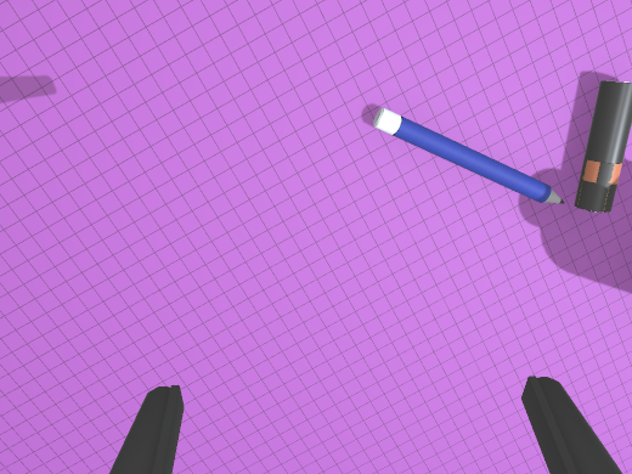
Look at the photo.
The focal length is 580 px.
[request] So how far away from us is the pen near 464,157 in this picture (mm)? Leave out the unit.
[reply] 288
[request] how far away is the battery near 607,145 from the camera in this shot
In mm, please. Leave out the unit.
[reply] 288
[request] From where this photo was taken, how far away is point 562,130 (mm)? Leave out the unit.
[reply] 301
